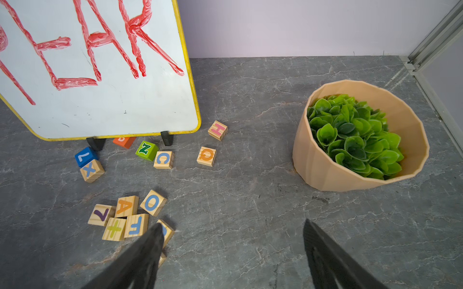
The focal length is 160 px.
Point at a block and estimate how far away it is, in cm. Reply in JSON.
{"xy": [103, 212], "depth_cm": 27.3}
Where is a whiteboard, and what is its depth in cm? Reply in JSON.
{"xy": [79, 88], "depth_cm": 27.5}
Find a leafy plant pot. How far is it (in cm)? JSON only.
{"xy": [325, 175], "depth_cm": 20.8}
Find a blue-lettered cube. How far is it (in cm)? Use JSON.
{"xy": [85, 155], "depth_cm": 32.1}
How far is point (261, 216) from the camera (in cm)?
26.8
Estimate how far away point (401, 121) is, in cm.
21.4
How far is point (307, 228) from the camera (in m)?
0.090
